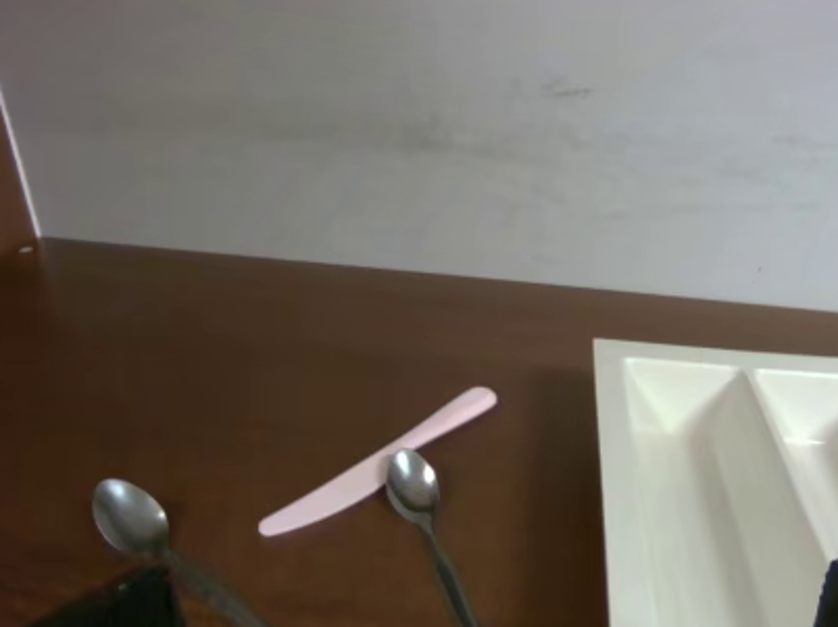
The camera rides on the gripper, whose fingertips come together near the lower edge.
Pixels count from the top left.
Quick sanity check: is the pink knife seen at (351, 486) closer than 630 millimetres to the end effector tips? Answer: yes
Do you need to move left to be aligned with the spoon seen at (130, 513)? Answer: yes
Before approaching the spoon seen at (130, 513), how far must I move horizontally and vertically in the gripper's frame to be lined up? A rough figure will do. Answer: 0.18 metres to the left, then 0.13 metres down
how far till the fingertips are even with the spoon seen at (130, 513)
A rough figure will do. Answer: 0.18 metres
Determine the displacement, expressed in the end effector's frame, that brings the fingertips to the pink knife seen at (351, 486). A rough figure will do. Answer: 0.08 metres to the left, then 0.15 metres down, then 0.23 metres forward
